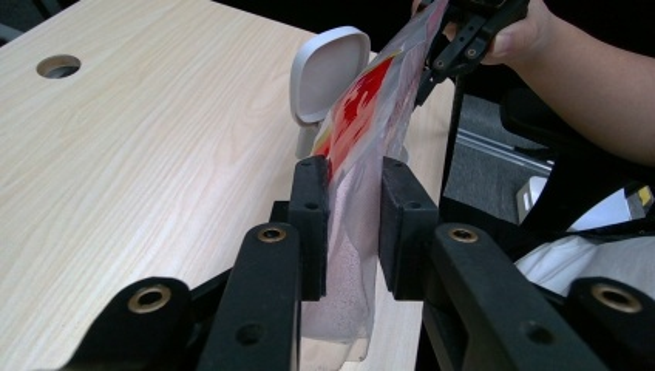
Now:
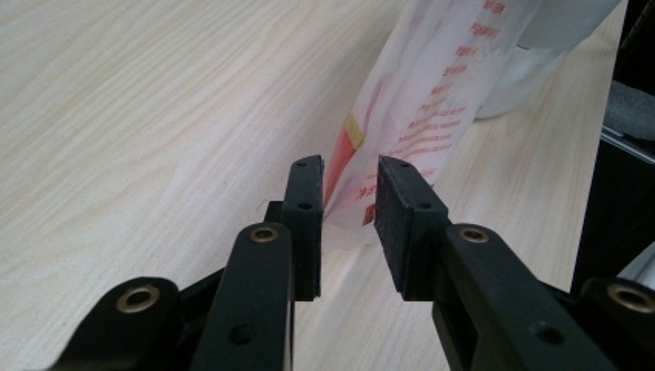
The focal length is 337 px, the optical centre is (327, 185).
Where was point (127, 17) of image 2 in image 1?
[64, 214]
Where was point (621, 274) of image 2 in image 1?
hidden
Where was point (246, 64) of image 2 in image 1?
[167, 235]
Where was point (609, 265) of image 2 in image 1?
hidden
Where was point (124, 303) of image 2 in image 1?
on the gripper
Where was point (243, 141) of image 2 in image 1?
hidden
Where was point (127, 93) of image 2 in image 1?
[76, 287]
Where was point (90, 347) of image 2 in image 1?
on the gripper
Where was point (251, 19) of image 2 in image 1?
[166, 191]
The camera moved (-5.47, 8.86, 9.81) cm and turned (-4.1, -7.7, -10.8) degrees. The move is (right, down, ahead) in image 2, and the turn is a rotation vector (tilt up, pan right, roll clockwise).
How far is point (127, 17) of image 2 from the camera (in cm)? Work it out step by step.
Match in image 1: (64, 214)
Lens distortion: small
Corrected for the turn = (64, 214) rotated by (4.1, 7.7, 10.8) degrees = (131, 147)
Shift in y = 147 - 17 = 130 px
Pixels from centre = 147 - 185 = -38 px
Depth = (focal length · move down - pixels from centre · move ahead) / shift = (337 · 8.86 - (-38) · 9.81) / 130 = (2985.82 - (-372.78)) / 130 = 3358.6 / 130 = 25.8 cm
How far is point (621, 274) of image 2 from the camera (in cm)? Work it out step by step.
Match in image 1: hidden, so can't triangulate
Estimated depth ≈ 28.4 cm
